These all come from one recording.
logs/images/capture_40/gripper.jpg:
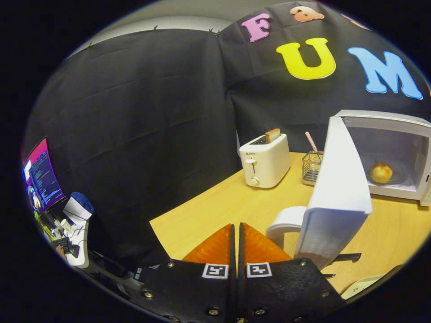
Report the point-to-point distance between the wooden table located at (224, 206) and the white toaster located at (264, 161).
202 mm.
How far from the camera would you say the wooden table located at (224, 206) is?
447 mm.
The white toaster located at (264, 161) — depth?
418 mm.
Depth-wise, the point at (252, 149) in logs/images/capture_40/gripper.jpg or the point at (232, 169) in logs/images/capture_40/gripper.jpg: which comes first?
The point at (252, 149) in logs/images/capture_40/gripper.jpg.
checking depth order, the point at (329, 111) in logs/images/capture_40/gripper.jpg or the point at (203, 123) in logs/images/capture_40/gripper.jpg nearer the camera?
The point at (329, 111) in logs/images/capture_40/gripper.jpg.
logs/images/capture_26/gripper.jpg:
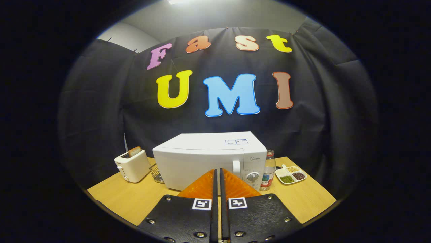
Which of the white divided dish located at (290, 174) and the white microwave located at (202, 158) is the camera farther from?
The white divided dish.
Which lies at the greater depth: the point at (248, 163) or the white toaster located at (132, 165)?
The white toaster located at (132, 165).
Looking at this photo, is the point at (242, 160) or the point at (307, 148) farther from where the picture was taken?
The point at (307, 148).
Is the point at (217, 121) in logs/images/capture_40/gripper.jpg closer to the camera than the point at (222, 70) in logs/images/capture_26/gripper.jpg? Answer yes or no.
No.
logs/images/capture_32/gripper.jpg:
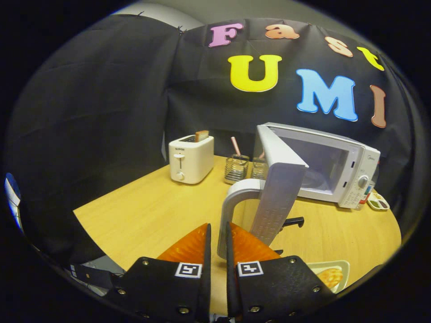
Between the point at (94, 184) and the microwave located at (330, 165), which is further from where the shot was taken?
The point at (94, 184).
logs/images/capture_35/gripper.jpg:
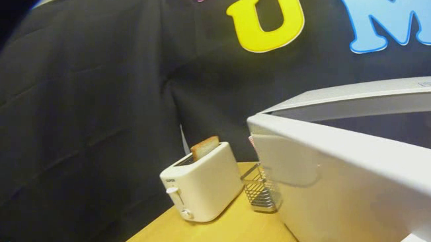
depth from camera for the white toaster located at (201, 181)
474 mm.
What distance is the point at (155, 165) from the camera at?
932 mm.
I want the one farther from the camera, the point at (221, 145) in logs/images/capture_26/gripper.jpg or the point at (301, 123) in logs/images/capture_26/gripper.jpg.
The point at (301, 123) in logs/images/capture_26/gripper.jpg.
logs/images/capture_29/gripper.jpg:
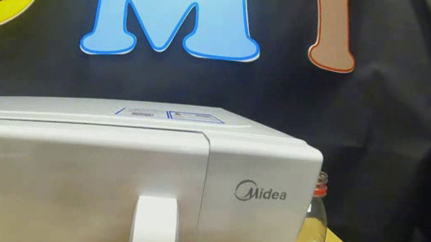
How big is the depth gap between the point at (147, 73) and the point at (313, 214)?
302 mm.
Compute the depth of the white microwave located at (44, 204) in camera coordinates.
111 mm.
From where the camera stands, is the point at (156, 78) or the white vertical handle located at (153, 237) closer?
The white vertical handle located at (153, 237).
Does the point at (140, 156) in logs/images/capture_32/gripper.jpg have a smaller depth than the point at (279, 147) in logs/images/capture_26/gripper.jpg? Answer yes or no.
No.
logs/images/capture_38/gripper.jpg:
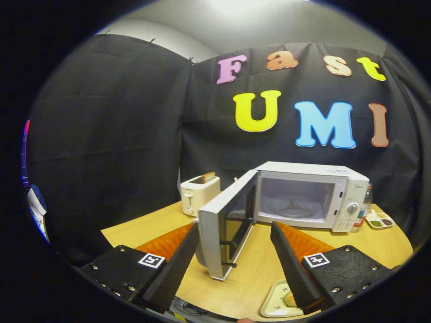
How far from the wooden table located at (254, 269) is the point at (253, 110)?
896 mm.
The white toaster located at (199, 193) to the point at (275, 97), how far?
744 mm.
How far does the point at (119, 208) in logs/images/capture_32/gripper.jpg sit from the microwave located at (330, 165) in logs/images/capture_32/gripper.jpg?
730 mm.
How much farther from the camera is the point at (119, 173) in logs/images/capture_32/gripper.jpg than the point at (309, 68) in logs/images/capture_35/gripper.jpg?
105 mm.
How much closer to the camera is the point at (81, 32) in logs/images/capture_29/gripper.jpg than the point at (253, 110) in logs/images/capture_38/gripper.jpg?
370 mm.
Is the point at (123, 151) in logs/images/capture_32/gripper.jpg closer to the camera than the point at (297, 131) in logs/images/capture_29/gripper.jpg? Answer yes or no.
No.
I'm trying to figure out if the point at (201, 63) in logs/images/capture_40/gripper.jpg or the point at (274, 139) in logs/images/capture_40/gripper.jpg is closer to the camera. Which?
The point at (274, 139) in logs/images/capture_40/gripper.jpg.
